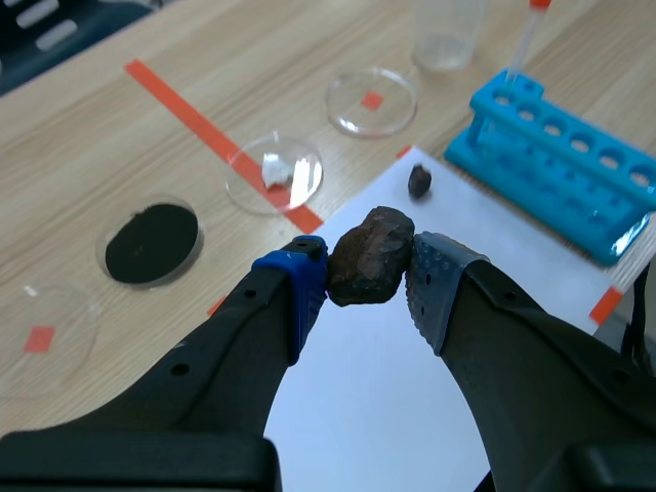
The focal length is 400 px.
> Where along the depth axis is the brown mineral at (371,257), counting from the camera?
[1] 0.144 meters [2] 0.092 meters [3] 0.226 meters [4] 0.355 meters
[1] 0.144 meters
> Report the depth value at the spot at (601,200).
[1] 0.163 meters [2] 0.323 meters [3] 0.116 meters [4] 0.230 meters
[2] 0.323 meters
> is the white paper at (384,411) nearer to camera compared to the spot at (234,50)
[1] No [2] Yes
[2] Yes
